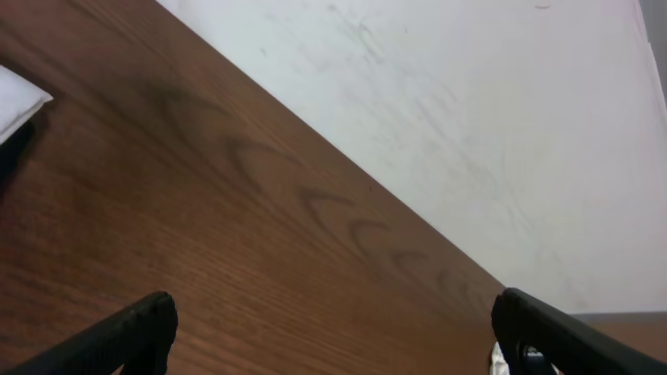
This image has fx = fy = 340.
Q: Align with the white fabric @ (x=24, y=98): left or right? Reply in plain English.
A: Compared with the jaws, the white fabric @ (x=24, y=98) is off to the left.
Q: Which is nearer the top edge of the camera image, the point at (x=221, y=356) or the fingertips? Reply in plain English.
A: The fingertips are nearer the top of the camera image than the point at (x=221, y=356).
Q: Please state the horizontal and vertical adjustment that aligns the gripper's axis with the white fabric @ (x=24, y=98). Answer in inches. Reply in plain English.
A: The sideways and vertical offset from the gripper's axis to the white fabric @ (x=24, y=98) is 7.4in left and 1.2in up.
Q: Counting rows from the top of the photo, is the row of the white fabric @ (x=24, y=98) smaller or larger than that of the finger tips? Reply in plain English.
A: The row number is smaller for the white fabric @ (x=24, y=98).
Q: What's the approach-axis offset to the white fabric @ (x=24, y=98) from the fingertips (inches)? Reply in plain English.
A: The forward offset of the white fabric @ (x=24, y=98) from the gripper's fingertips along the tool axis is 5.3in.
